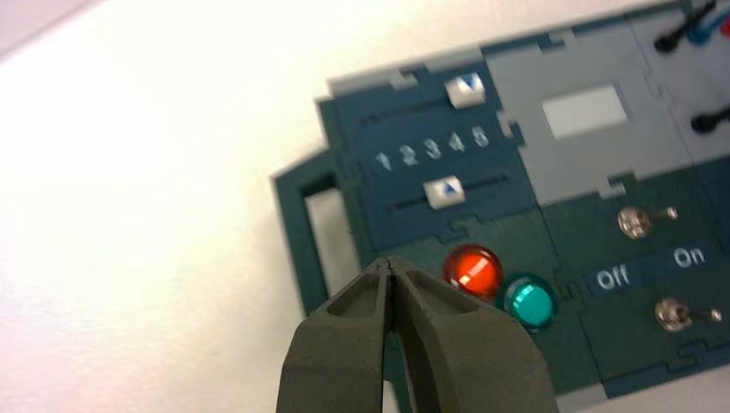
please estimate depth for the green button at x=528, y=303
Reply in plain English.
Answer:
Around 19.8 centimeters.
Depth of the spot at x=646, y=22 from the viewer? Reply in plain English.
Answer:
It's 24.1 centimeters away.
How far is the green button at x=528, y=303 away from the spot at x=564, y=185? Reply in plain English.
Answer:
Around 7.5 centimeters.
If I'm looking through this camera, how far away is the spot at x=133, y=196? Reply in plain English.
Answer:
I'd say 30.7 centimeters.
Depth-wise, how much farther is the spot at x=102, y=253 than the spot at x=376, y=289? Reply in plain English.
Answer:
Something like 19.1 centimeters.
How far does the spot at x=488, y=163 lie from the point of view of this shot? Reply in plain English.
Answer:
The depth is 22.2 centimeters.
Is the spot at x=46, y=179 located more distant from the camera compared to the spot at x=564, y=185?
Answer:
Yes.
